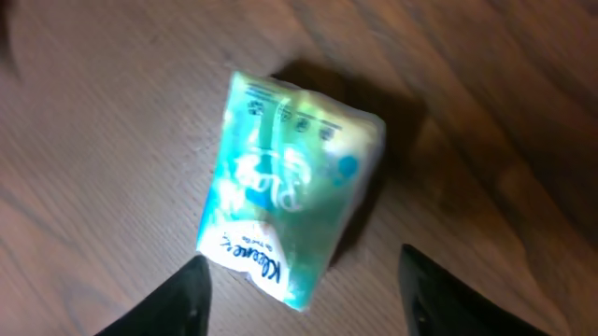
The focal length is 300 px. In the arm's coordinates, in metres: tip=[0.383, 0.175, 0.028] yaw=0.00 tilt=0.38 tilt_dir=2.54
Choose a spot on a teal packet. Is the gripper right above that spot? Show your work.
Teal packet: pixel (302, 143)
Going straight down, the gripper lands at: (299, 271)
Offset right in the picture ~ 0.002 m
Offset up in the picture ~ 0.042 m
Picture right, in the arm's axes = (cos(yaw), sin(yaw)) = (cos(0.00), sin(0.00)) = (1.000, 0.000)
Picture up, in the arm's axes = (-sin(yaw), cos(yaw)) = (0.000, 1.000)
Move = offset right * picture right + offset up * picture up = 0.002 * (1.000, 0.000) + 0.042 * (0.000, 1.000) = (0.002, 0.042) m
Target = tip + move = (0.383, 0.175) + (0.002, 0.042) = (0.385, 0.217) m
Distance to move = sqrt(0.002**2 + 0.042**2) = 0.042 m
Lined up (within 0.02 m)? 0.042 >= 0.02, so no
